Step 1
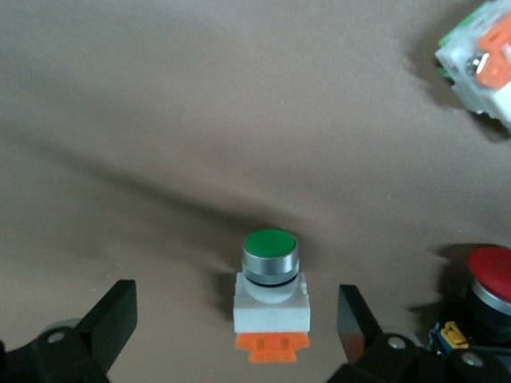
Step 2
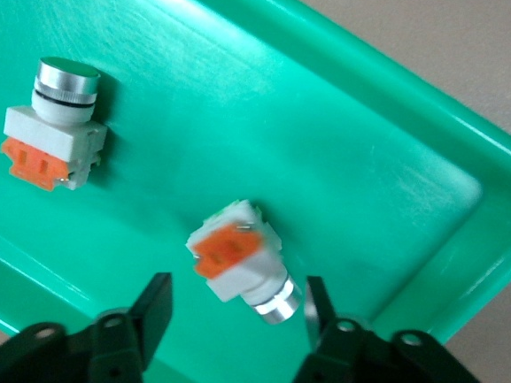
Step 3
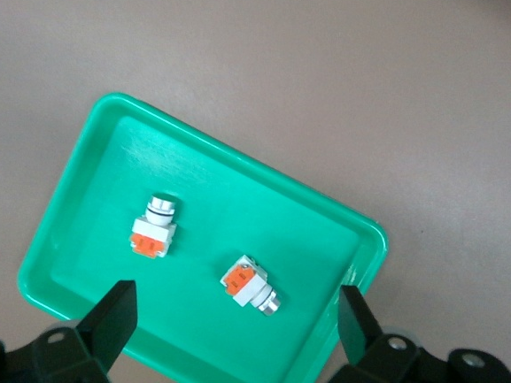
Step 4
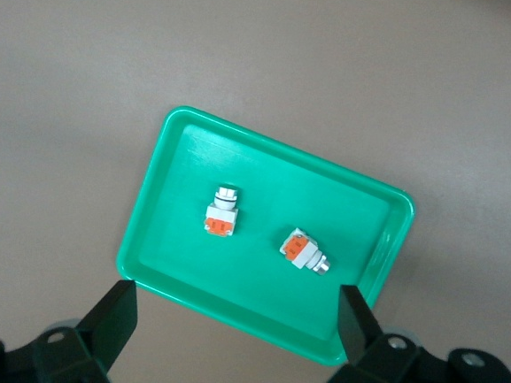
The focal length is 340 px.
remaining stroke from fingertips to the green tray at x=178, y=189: 307 mm
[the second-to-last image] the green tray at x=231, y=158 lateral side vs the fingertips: left
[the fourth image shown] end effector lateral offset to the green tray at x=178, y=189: left by 101 mm
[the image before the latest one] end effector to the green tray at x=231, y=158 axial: 192 mm
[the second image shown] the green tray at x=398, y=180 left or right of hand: right
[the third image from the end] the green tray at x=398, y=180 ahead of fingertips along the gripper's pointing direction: 14 mm
